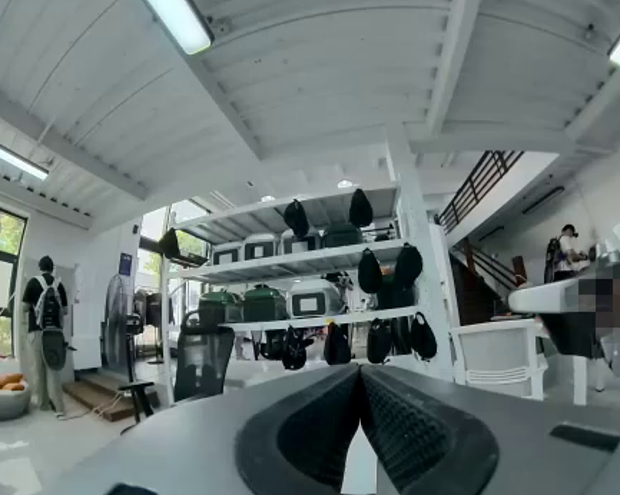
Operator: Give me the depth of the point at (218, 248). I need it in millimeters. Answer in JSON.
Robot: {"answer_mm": 1822}
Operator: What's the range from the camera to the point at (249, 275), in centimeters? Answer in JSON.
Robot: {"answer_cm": 194.0}
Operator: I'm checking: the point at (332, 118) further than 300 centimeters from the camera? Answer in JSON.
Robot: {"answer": false}
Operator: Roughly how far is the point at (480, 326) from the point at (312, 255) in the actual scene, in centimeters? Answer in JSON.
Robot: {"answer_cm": 105.7}
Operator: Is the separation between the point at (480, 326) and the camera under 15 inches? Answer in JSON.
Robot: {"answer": false}
